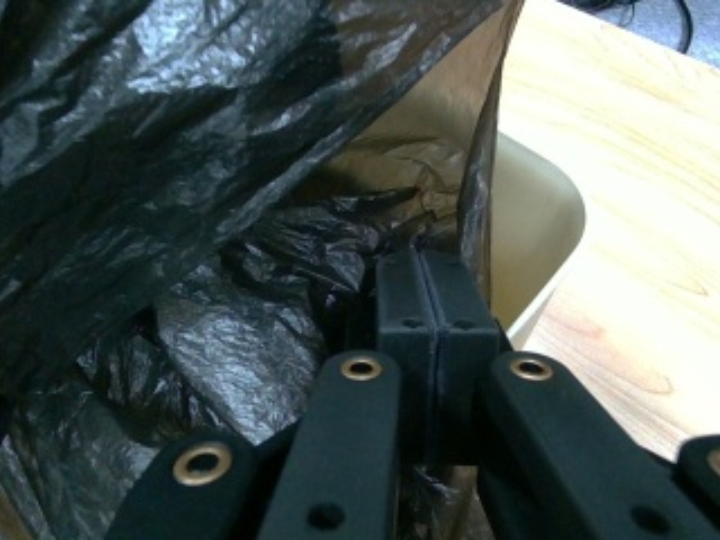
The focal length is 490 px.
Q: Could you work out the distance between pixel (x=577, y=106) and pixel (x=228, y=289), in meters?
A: 0.325
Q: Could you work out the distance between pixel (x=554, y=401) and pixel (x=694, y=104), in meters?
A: 0.381
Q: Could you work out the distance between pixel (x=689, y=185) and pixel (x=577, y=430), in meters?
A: 0.318
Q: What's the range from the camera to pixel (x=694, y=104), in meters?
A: 0.348
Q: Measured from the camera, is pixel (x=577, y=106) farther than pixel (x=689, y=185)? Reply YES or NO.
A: YES
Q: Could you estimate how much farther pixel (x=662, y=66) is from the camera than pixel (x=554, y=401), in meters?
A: 0.307
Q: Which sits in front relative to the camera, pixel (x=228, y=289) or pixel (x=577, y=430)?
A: pixel (x=577, y=430)
